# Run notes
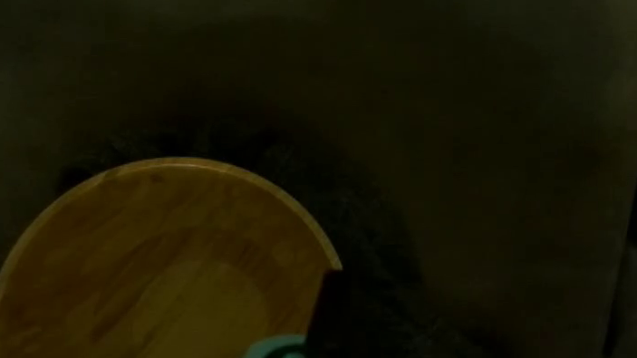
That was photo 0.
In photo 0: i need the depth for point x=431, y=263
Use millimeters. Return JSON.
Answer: {"estimate_mm": 719}
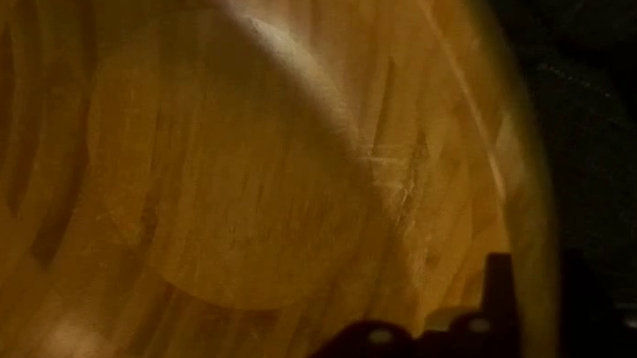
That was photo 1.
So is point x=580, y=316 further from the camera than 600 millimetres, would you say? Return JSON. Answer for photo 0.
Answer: {"estimate": true}
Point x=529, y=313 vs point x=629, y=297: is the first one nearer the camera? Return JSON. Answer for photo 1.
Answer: {"estimate": true}
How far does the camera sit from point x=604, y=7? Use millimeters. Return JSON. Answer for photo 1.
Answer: {"estimate_mm": 458}
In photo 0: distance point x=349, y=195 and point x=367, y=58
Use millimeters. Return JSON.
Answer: {"estimate_mm": 136}
